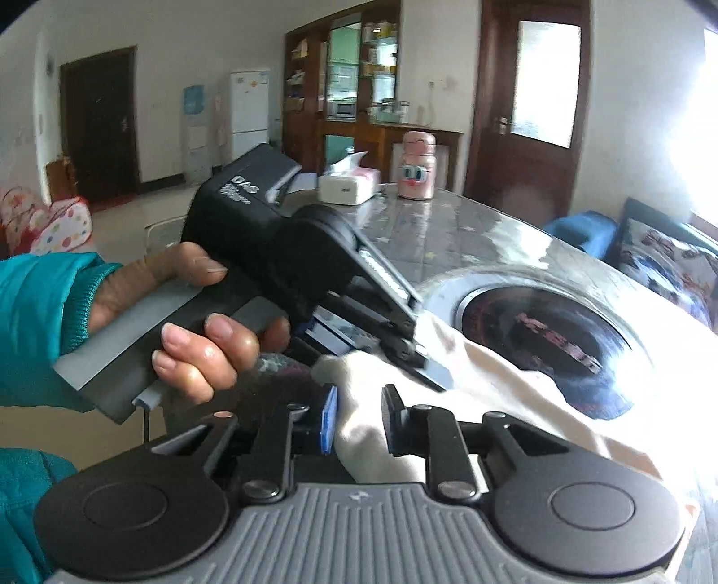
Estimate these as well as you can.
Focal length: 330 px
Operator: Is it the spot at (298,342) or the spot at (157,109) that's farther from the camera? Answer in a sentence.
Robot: For the spot at (298,342) versus the spot at (157,109), the deeper object is the spot at (157,109).
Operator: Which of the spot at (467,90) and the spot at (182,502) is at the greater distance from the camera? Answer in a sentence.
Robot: Comparing the spot at (467,90) with the spot at (182,502), the object at greater depth is the spot at (467,90).
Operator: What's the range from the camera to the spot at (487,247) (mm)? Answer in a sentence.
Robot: The camera is separated from the spot at (487,247) by 511 mm.
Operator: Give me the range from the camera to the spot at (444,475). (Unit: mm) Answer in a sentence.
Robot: The spot at (444,475) sits 60 mm from the camera.
